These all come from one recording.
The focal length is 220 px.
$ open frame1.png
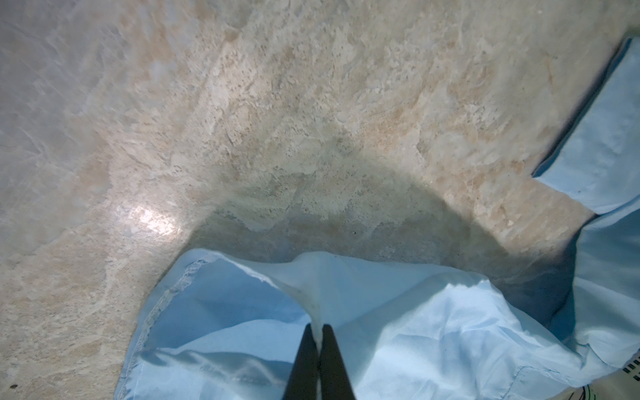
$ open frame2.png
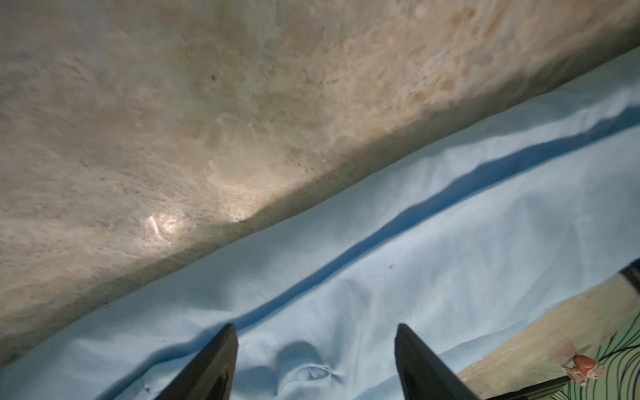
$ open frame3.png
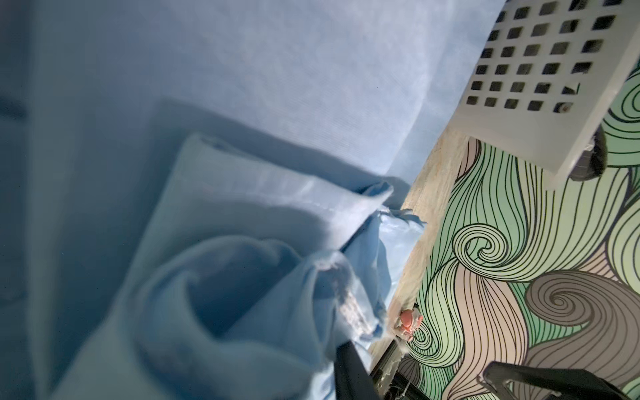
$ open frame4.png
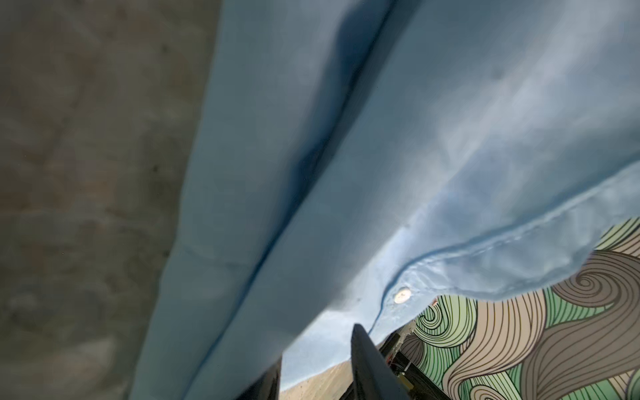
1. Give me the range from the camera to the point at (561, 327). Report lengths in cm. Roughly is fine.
~48cm.
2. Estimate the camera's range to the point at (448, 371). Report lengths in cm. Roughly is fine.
~66cm.
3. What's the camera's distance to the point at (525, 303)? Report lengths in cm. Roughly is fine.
~51cm.
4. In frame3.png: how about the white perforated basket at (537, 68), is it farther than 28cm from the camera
Nope.
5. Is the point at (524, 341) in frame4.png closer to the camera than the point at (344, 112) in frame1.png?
Nope.
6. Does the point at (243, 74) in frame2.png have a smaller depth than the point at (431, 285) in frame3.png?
Yep.
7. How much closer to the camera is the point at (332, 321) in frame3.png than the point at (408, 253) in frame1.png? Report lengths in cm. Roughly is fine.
12cm.
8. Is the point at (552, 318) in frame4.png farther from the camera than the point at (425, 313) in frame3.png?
Nope.
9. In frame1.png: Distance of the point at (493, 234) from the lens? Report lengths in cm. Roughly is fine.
~22cm.
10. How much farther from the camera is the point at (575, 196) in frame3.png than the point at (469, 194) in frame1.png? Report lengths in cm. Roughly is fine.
19cm.
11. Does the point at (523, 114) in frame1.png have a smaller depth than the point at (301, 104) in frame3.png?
Nope.
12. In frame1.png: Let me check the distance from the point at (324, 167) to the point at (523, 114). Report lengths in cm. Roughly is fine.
~16cm.
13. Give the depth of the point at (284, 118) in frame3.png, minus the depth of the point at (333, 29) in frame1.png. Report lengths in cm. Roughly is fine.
-5cm.
